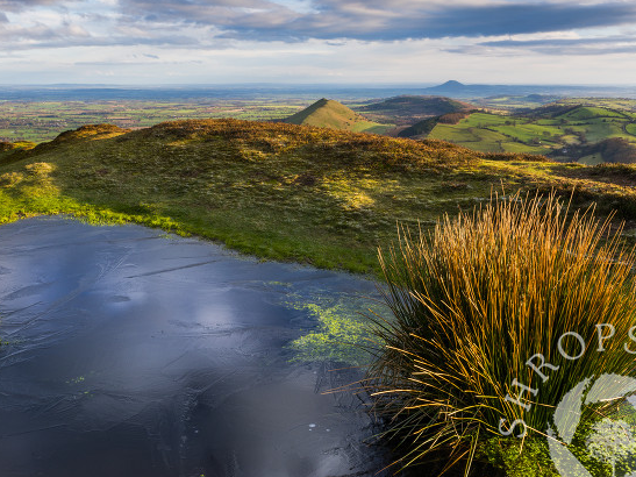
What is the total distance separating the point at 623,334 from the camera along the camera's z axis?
309 inches

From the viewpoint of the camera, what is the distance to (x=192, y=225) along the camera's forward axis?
2337 cm

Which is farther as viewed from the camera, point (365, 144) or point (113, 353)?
point (365, 144)

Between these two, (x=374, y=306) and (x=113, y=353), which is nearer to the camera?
(x=113, y=353)

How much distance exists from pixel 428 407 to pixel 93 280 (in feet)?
41.6

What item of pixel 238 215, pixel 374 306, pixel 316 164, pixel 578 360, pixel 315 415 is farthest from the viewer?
pixel 316 164

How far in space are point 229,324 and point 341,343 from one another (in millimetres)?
3354

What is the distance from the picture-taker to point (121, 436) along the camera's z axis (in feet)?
28.2

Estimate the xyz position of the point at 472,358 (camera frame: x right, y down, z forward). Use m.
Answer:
(2.42, 1.91, 7.52)

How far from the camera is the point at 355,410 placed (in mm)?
9854

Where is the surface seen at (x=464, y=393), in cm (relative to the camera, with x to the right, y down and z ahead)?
(241, 258, 787)

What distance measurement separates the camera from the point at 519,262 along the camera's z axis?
780 cm

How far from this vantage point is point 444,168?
3086 cm

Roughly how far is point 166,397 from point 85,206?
19729 millimetres

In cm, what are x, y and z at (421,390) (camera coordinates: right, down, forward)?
(180, 267, 826)

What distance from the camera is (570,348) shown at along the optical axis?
24.7ft

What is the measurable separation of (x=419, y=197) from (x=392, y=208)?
2387 mm

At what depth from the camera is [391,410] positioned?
9.67 m

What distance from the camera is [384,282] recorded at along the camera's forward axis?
672 inches

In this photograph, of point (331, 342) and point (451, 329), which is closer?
point (451, 329)

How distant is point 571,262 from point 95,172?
31920 millimetres

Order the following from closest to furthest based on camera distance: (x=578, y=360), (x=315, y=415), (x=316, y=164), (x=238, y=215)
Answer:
1. (x=578, y=360)
2. (x=315, y=415)
3. (x=238, y=215)
4. (x=316, y=164)

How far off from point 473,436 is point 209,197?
2229 cm
